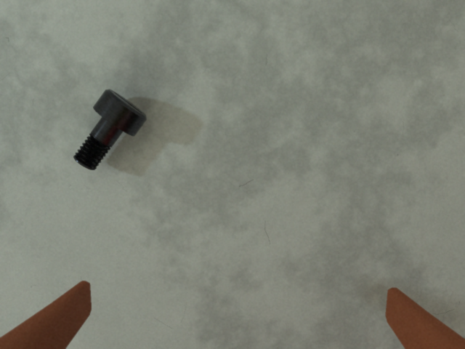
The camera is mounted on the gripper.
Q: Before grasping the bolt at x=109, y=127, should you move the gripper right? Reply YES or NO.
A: NO
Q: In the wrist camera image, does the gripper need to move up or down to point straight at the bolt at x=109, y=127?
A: Up
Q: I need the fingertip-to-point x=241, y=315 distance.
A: 9.2 cm
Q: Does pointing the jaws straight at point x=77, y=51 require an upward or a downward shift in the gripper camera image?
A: Up
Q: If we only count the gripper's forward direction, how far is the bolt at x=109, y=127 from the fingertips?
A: 5.9 cm
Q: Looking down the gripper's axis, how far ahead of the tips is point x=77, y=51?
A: 7.6 cm
